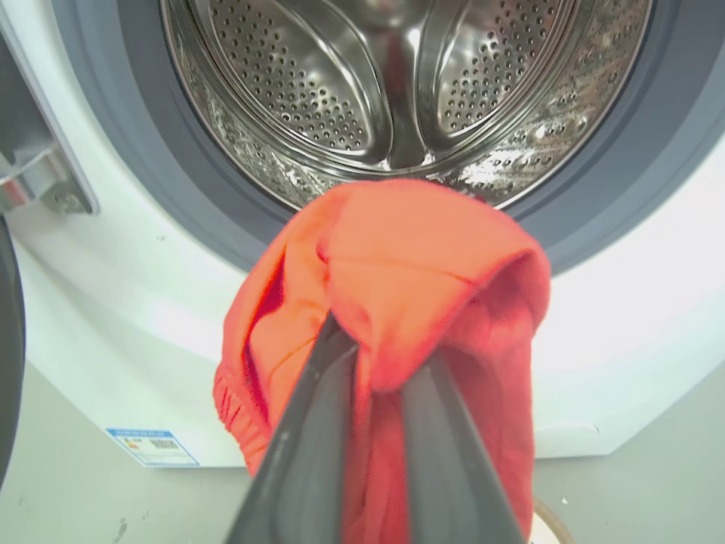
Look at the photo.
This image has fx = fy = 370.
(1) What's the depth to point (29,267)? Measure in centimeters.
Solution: 23.7 cm
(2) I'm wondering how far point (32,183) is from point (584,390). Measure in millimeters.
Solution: 439 mm
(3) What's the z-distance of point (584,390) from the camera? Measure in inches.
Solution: 13.5 in
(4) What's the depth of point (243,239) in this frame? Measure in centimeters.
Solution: 24.6 cm
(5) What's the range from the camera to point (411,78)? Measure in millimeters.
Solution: 521 mm
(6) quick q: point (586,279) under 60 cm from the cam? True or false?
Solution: True
